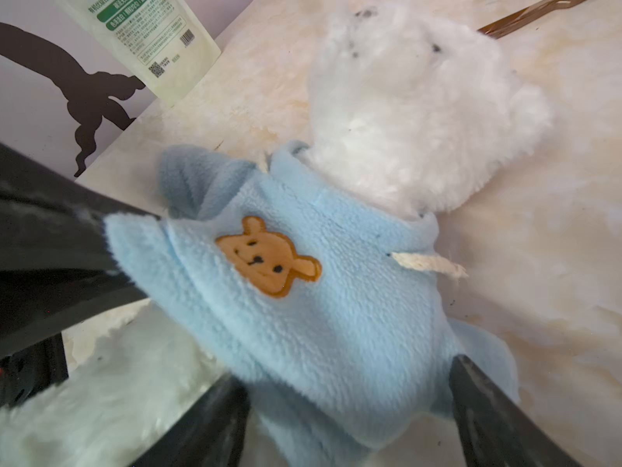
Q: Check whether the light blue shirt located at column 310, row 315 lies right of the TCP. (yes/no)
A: no
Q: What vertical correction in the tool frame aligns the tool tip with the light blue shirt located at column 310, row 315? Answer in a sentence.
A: Shift 2.2cm up to line up.
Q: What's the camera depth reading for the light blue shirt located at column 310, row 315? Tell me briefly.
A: Roughly 8.7cm from the viewpoint.
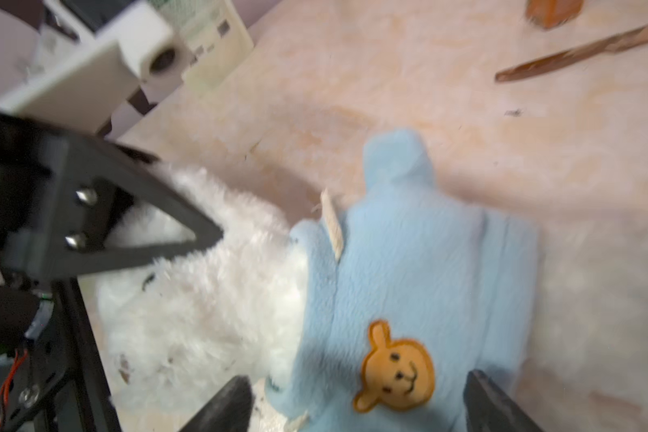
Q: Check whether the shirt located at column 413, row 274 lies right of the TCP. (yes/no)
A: yes
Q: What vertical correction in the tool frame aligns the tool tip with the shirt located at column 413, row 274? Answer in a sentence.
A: Shift 1.7cm up to line up.
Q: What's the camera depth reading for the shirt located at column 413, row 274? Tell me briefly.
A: Roughly 12.0cm from the viewpoint.
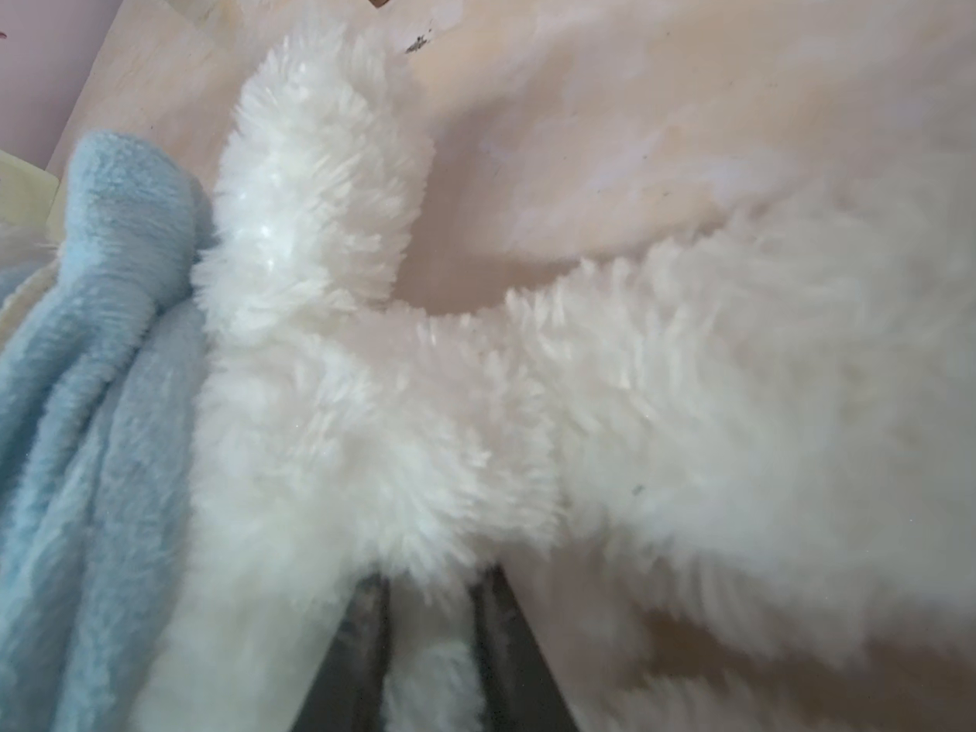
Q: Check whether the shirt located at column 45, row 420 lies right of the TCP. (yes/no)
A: no
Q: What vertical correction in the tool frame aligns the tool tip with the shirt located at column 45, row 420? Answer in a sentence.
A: Shift 2.1cm up to line up.
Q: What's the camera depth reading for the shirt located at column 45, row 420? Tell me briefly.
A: Roughly 10.3cm from the viewpoint.
